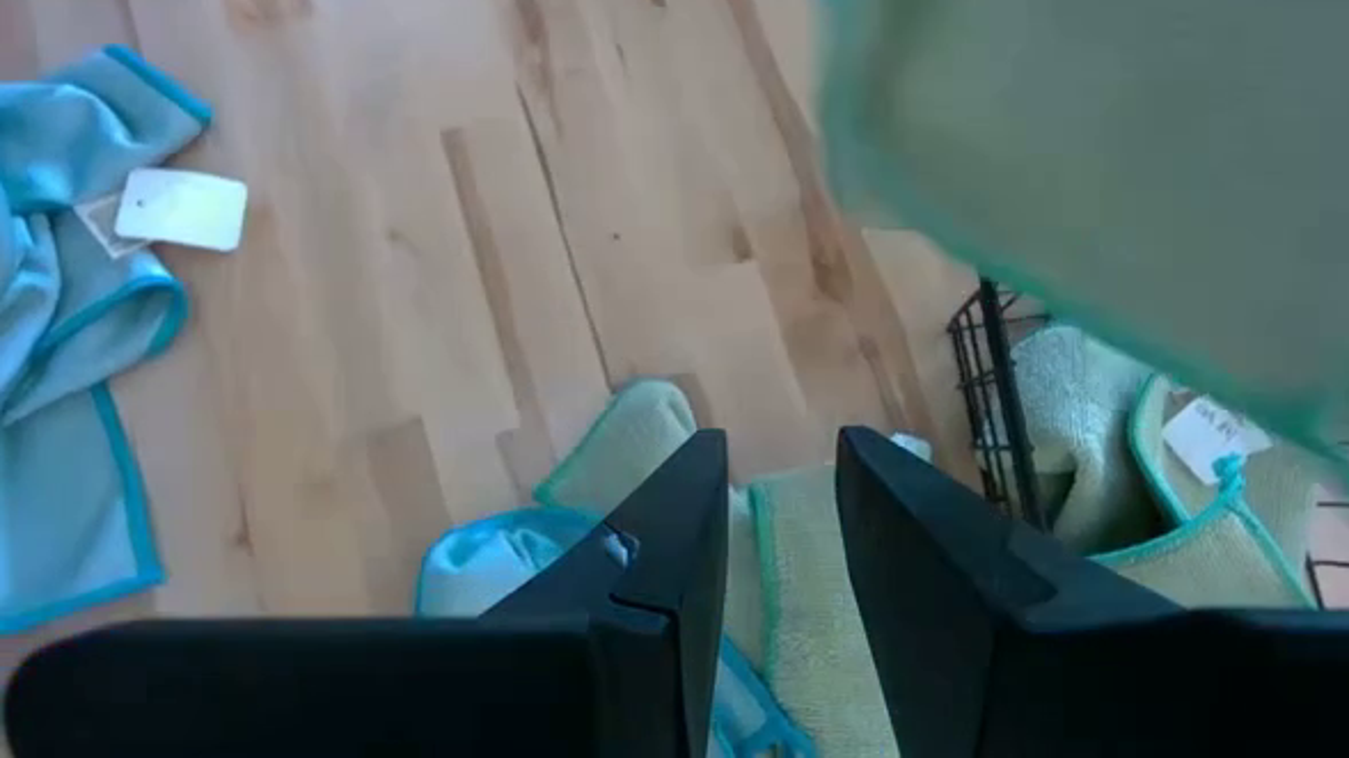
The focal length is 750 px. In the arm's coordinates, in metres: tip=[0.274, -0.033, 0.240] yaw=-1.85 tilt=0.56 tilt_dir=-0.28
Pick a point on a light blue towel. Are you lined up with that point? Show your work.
Light blue towel: pixel (95, 310)
Spot straight below the gripper: (756, 484)
Offset right in the image ~ -0.297 m
Offset up in the image ~ 0.076 m
Image right, in the arm's axes = (cos(yaw), sin(yaw)) = (cos(-1.85), sin(-1.85)) = (-0.276, -0.961)
Image up, in the arm's axes = (-sin(yaw), cos(yaw)) = (0.961, -0.276)
Move = offset right * image right + offset up * image up = -0.297 * (-0.276, -0.961) + 0.076 * (0.961, -0.276) = (0.155, 0.264) m
Goal = tip + move = (0.274, -0.033) + (0.155, 0.264) = (0.429, 0.231) m
Distance to move = sqrt(0.155**2 + 0.264**2) = 0.306 m
Lined up (within 0.02 m)? 0.306 >= 0.02, so no
